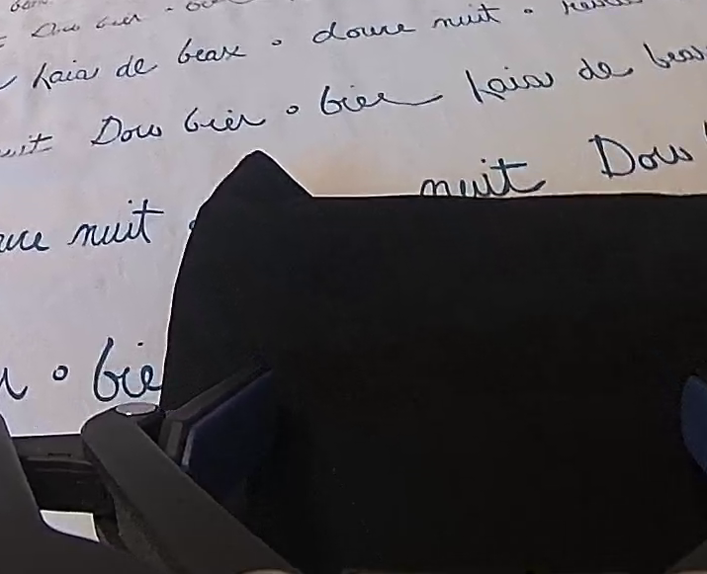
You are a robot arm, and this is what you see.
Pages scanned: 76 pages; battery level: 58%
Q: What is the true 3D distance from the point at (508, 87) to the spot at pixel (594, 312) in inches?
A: Taking depth into account, the point at (508, 87) and the spot at pixel (594, 312) are 6 inches apart.
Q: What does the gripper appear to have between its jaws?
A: It appears to have a large, plain dark object between its jaws.
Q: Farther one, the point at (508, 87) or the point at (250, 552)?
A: Of the point at (508, 87) and the point at (250, 552), the more distant from the viewpoint is the point at (508, 87).
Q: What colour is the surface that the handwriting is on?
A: The surface is white or off-white.
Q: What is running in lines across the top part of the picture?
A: It is cursive handwriting in dark ink.
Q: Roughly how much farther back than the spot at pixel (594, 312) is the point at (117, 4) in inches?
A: The point at (117, 4) is farther from the camera than the spot at pixel (594, 312) by 10 inches.
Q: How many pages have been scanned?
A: 76 pages
